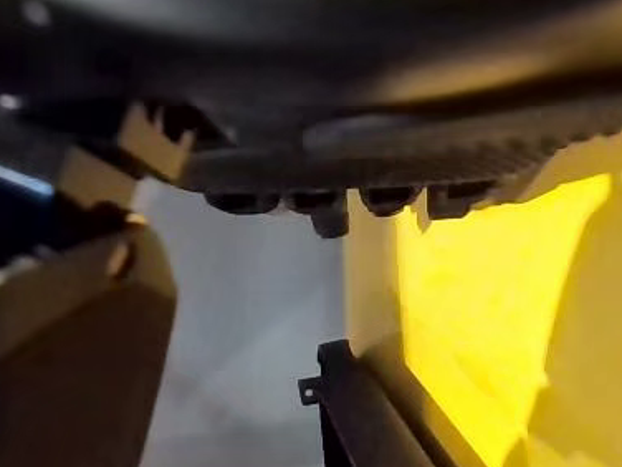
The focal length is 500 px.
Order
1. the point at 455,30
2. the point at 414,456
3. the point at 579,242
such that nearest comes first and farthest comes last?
the point at 455,30 < the point at 579,242 < the point at 414,456

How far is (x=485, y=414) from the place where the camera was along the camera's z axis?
15.3cm

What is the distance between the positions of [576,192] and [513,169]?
0.060m

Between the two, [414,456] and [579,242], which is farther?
[414,456]

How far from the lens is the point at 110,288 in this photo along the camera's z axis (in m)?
0.058

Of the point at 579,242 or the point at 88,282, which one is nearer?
the point at 88,282

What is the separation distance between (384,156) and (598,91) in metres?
0.026

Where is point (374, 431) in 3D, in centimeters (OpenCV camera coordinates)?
(2.4, 7.5, 18.1)

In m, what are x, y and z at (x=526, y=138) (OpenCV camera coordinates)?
(0.027, -0.012, 0.065)

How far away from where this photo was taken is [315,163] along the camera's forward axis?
73 mm

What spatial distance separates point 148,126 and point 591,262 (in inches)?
4.21

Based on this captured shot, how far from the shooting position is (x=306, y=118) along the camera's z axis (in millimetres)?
61

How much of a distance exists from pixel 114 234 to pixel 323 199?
0.053 metres

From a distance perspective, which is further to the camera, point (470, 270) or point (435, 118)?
point (470, 270)

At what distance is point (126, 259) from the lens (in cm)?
6.0

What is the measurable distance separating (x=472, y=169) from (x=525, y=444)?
3.89 inches

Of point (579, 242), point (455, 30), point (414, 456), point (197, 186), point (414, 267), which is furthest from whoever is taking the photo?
point (414, 267)

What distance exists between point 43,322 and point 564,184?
0.123 m

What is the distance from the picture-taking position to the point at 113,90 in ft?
0.182

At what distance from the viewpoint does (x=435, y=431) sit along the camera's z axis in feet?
0.564

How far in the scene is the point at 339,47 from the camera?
0.171 feet

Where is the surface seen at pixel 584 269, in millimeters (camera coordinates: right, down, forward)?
(67, 9, 122)

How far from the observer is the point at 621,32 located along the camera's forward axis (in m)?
0.052
